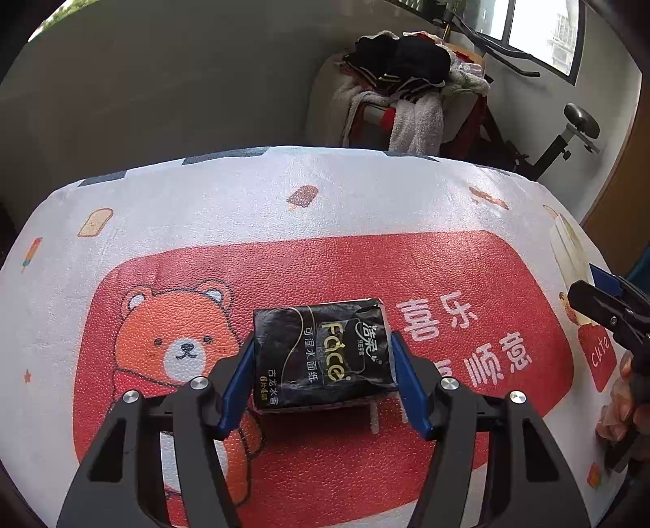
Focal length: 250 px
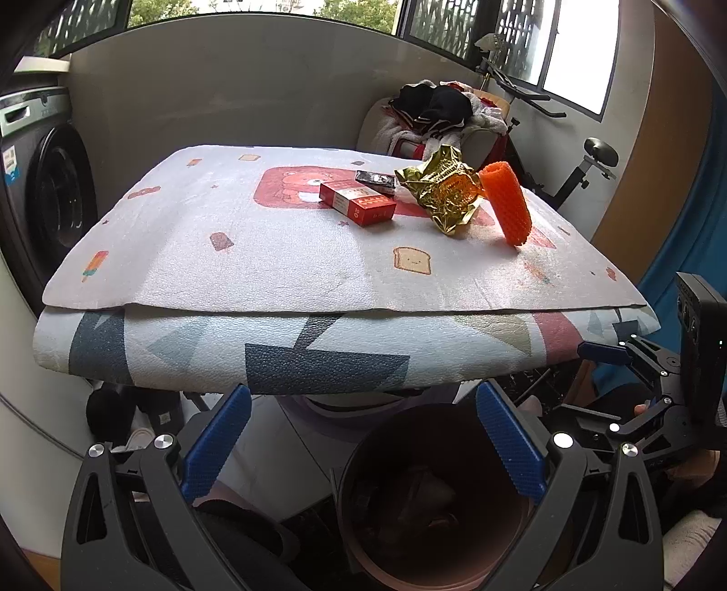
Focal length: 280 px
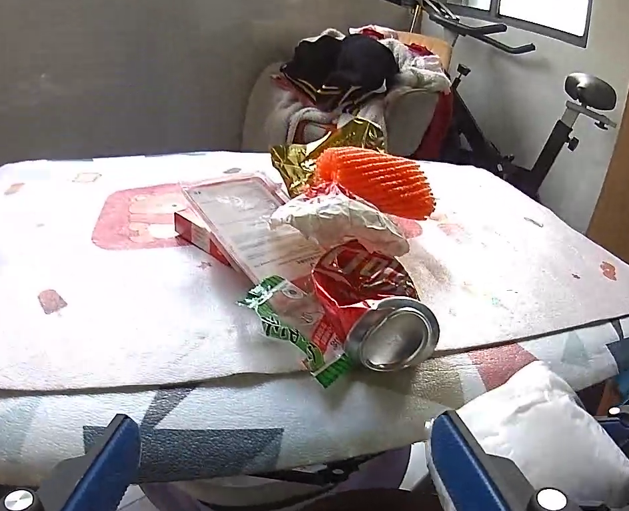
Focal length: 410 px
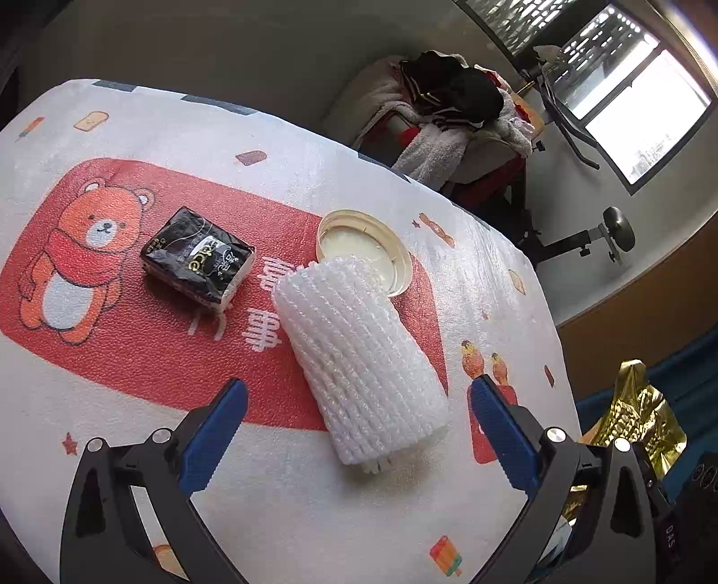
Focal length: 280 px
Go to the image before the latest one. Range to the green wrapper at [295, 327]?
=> approximately 0.271 metres
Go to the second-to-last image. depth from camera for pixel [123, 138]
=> approximately 1.165 metres
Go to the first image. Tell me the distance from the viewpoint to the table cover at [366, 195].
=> approximately 0.224 metres
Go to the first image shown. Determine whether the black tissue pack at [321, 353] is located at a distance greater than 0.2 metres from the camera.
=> no
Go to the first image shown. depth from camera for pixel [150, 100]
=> approximately 0.510 metres
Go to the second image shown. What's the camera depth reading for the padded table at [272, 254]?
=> approximately 0.257 metres
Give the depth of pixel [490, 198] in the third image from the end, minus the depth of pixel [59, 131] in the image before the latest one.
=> -0.668 metres
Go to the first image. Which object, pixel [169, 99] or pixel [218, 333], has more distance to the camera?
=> pixel [169, 99]
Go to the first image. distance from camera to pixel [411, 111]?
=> approximately 0.625 metres
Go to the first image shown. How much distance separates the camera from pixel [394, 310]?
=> approximately 0.147 metres
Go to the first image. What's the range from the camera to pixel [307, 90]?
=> approximately 0.836 metres
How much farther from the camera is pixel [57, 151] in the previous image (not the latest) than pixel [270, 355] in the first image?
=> 0.921 metres
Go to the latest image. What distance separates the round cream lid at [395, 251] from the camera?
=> approximately 0.251 metres
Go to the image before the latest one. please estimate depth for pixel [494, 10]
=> approximately 1.589 metres
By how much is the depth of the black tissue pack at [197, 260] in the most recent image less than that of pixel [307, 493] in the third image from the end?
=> 0.356 metres
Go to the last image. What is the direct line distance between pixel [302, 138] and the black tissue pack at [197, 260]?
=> approximately 0.239 metres
